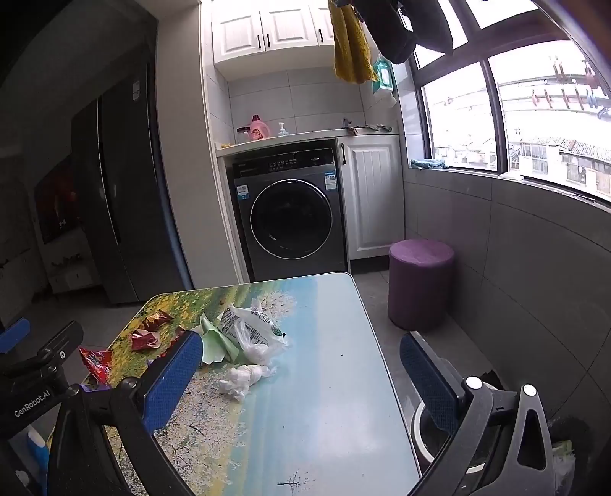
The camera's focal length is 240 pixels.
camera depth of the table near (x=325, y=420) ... 23.7 cm
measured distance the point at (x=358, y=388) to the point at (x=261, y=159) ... 125.6 cm
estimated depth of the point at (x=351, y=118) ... 167.0 cm
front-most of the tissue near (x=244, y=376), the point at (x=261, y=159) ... the tissue near (x=244, y=376)
